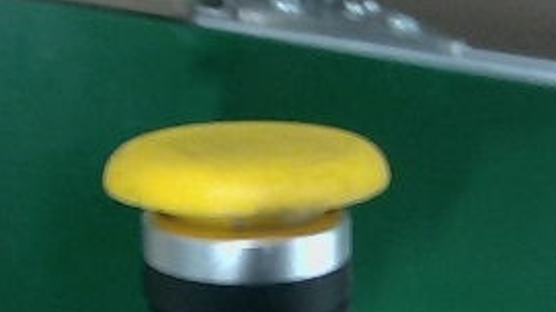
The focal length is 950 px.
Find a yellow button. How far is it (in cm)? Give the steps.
Position in the image: (245, 173)
Opposite edges: (105, 173), (388, 173)
Span in pixels = 388 - 105 = 283 px
Real span ≈ 4.3 cm
Depth = focal length * real span / span in pixels = 950 * 4.3 / 283 = 14.4 cm
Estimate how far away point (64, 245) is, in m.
0.190
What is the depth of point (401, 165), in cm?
19.2
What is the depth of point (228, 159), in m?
0.140
